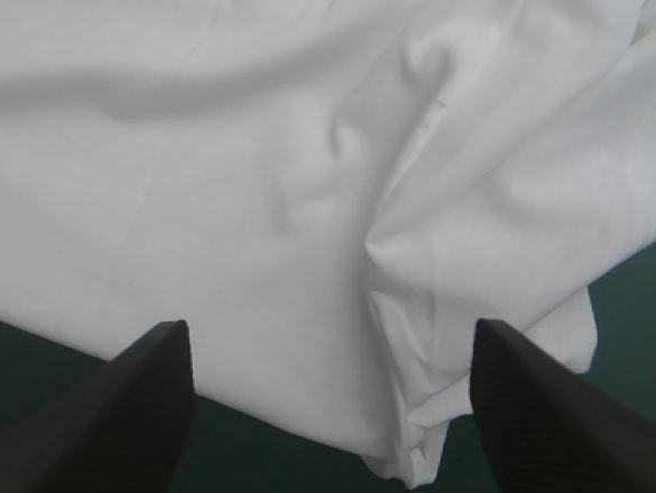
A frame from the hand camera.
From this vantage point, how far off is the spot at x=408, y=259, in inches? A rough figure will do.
7

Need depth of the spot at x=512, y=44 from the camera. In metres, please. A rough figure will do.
0.17

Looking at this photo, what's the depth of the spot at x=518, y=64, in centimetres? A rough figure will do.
17

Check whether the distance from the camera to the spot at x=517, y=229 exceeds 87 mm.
yes

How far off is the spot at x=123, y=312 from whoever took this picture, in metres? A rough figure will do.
0.23

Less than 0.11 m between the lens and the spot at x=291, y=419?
no

